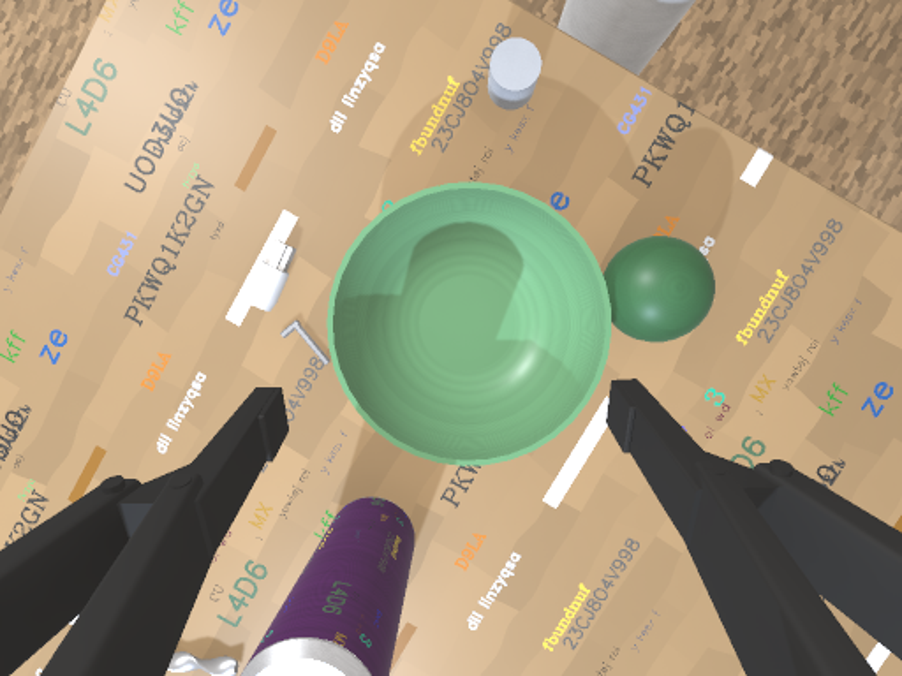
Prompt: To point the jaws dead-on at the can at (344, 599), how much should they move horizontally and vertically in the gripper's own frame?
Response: Relative to where the gripper currently aims, the can at (344, 599) lies 4.2 centimetres to the left and 9.1 centimetres down.

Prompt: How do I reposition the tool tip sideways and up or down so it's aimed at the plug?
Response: The alignment correction needed for the plug in the tool frame is 10.0 centimetres to the left and 0.6 centimetres up.

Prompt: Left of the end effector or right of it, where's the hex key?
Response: Horizontally, the hex key is offset from the gripper to the left.

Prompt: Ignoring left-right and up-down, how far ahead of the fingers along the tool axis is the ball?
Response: Moving straight along its axis, the tool tip reaches the level of the ball after 8.5 centimetres.

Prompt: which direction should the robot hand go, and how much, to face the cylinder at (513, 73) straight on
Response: To point right at the cylinder at (513, 73), I need to shift 3.7 centimetres to the right and 11.3 centimetres up.

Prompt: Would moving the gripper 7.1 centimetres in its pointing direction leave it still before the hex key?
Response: yes

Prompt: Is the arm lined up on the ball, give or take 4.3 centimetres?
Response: no

